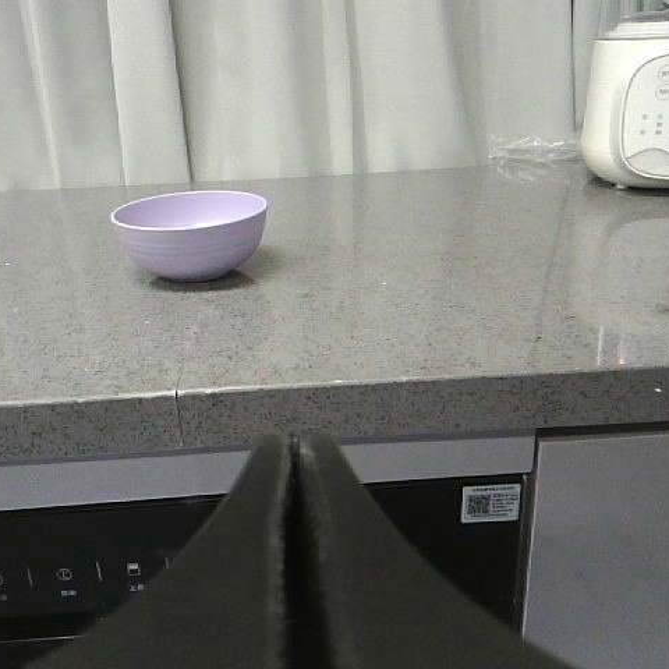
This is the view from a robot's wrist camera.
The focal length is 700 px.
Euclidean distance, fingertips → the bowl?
435 mm from the fingertips.
